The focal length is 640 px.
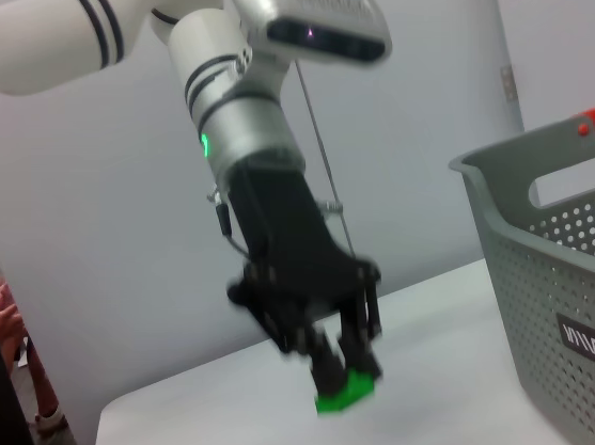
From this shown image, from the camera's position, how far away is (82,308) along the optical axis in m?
0.80

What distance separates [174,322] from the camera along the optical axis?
81.5cm

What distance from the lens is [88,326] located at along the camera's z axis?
79.9 cm

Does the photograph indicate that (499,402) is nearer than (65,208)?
Yes

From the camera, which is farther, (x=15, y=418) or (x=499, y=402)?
(x=15, y=418)

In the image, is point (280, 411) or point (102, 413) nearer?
point (280, 411)

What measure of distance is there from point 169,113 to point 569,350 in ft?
1.79

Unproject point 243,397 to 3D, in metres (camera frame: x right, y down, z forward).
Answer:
(-0.056, 0.182, 0.670)

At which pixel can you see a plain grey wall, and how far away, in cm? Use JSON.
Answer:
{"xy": [411, 169], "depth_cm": 84.1}

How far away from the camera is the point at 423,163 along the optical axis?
2.764ft

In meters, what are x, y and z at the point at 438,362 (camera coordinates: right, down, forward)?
(0.134, 0.133, 0.609)

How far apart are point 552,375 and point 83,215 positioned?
564 millimetres

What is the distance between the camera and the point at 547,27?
737 millimetres

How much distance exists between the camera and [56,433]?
2504mm

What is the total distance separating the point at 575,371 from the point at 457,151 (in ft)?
1.62

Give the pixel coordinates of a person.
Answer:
(5,331)

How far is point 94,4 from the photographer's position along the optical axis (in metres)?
0.46

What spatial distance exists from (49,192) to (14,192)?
0.127ft

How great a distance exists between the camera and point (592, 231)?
0.54 meters
